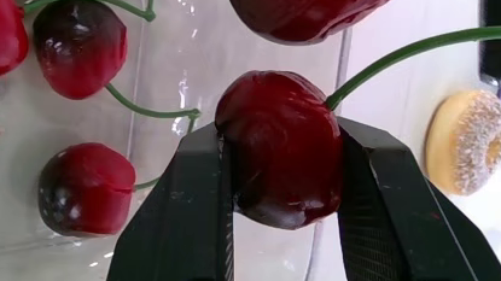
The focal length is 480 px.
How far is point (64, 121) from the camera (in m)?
0.16
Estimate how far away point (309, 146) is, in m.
0.08
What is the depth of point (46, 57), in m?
0.14
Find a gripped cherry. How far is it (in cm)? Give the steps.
Pixel: (87, 180)
Opposite edges: (38, 189), (132, 189)
Apparent span = 132 - 38 = 94 px
Actual span ~ 2.9 cm
Depth = focal length * actual span / apparent span = 480 * 2.9 / 94 = 14.8 cm
